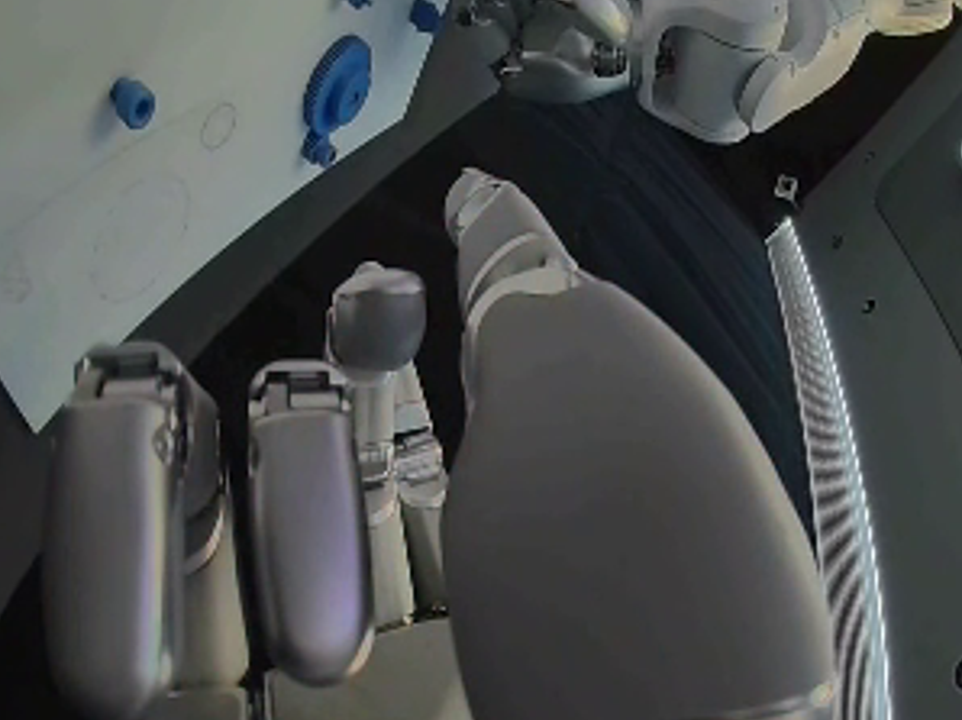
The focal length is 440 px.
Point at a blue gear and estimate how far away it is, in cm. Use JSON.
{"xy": [337, 88], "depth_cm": 26.1}
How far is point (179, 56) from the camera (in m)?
0.14
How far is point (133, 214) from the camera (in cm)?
16.6
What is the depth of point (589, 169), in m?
1.52
